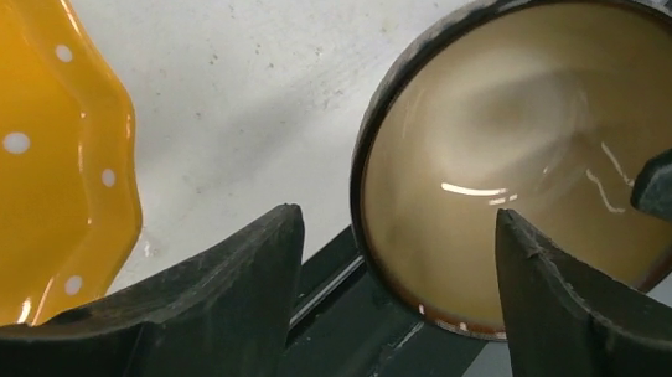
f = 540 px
Question: Going by the picture, should the orange white-dotted scalloped plate at 15,192 be shifted right or left to make it less off-centre?
Answer: right

Question: If the brown bowl at 559,81 were pushed directly toward the centre of the photo, which way would it move in the image, right or left?
Answer: left

Question: Which image direction, left or right, takes a centred tool toward the orange white-dotted scalloped plate at 15,192?
Answer: left

